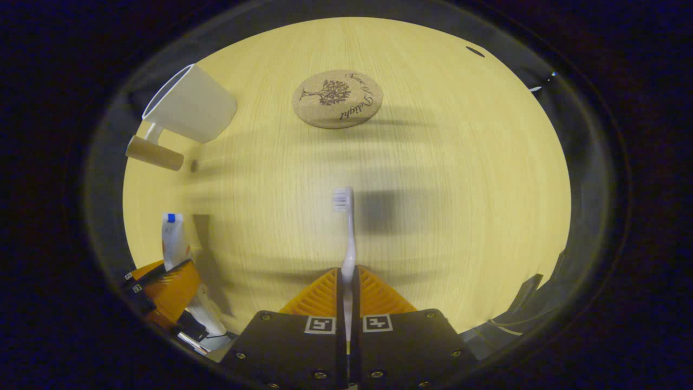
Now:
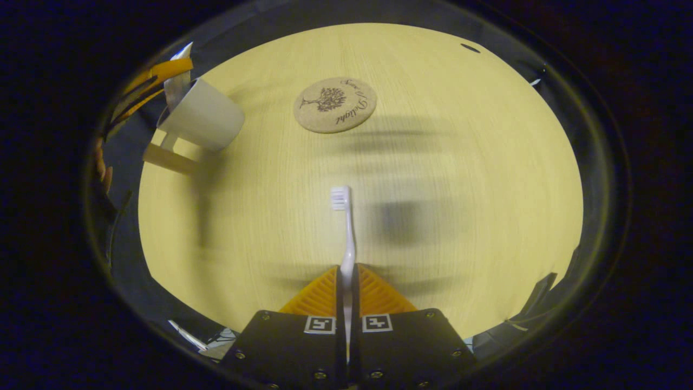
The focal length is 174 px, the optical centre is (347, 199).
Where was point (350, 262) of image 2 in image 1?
[350, 264]
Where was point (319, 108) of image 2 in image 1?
[321, 101]
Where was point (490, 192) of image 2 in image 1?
[486, 195]
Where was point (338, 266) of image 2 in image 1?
[338, 268]
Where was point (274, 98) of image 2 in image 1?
[271, 88]
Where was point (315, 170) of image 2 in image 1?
[316, 167]
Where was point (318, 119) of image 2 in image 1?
[319, 113]
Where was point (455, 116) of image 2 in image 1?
[457, 118]
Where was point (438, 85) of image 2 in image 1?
[442, 85]
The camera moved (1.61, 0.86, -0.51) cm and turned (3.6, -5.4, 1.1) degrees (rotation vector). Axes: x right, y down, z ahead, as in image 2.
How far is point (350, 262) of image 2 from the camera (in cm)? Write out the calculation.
Same point in image 1: (350, 264)
Lens distortion: too large to triangulate
Depth by eye ≈ 14.1 cm
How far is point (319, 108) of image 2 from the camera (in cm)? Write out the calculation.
Same point in image 1: (321, 101)
Lens distortion: too large to triangulate
Depth by eye ≈ 16.5 cm
